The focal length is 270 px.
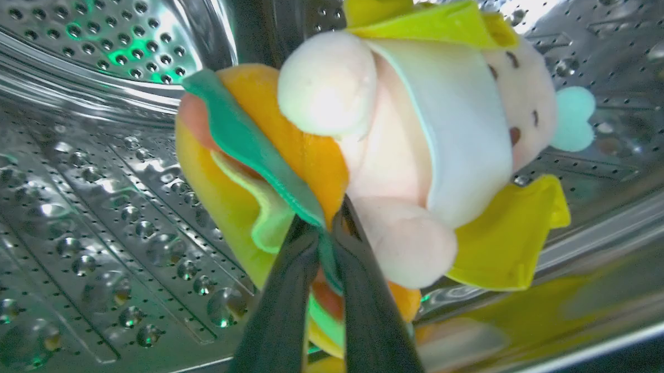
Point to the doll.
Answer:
(423, 130)

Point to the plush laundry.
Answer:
[379,159]

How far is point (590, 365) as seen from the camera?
7.4 cm

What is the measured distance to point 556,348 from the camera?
3.16 inches

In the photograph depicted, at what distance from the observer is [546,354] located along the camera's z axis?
0.081m

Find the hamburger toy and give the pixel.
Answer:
(239, 175)

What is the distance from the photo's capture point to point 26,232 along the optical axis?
0.180 m

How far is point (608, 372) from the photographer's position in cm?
7.2

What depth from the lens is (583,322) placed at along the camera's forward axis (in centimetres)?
8.4
